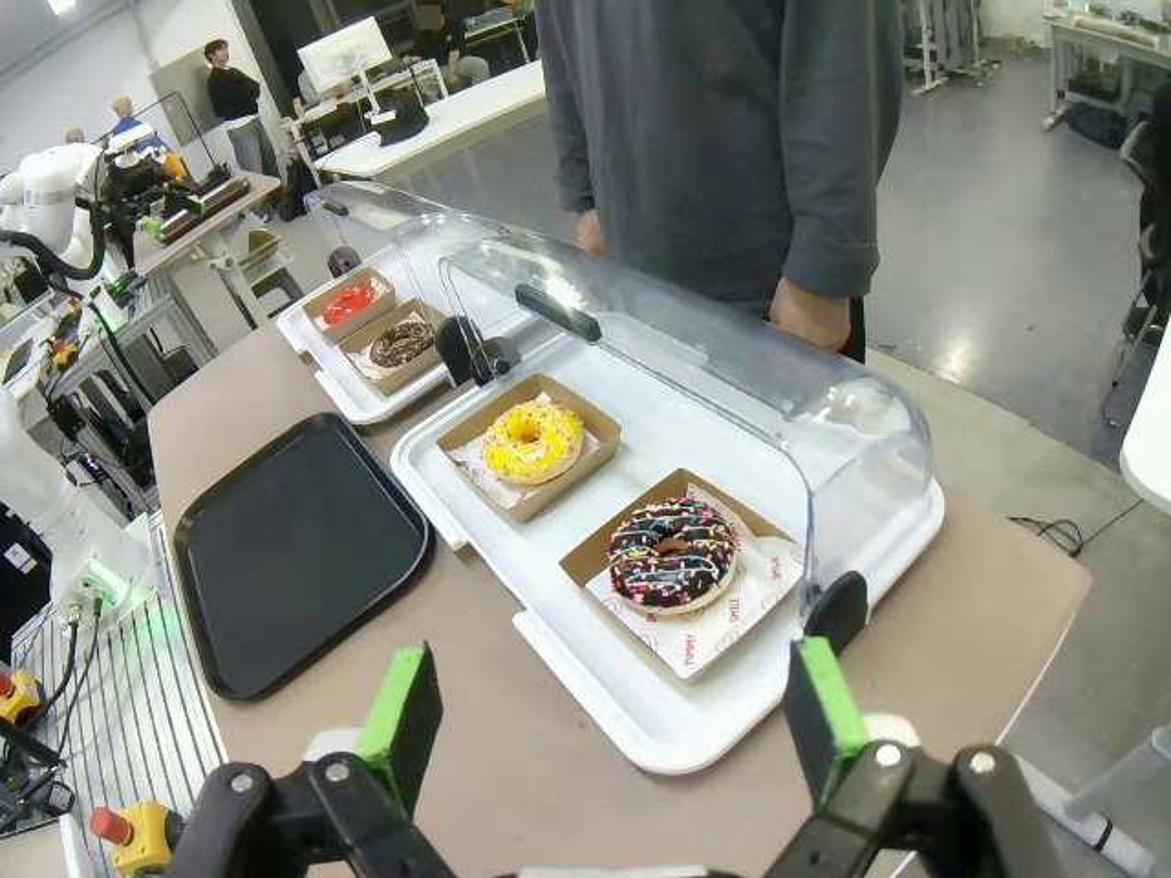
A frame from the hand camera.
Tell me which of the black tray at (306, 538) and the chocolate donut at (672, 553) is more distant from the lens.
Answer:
Checking the black tray at (306, 538) against the chocolate donut at (672, 553), the farther from the camera turns out to be the black tray.
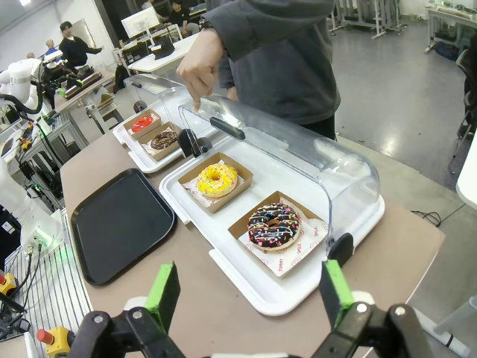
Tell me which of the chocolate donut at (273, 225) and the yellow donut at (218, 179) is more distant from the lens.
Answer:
Checking the chocolate donut at (273, 225) against the yellow donut at (218, 179), the farther from the camera turns out to be the yellow donut.
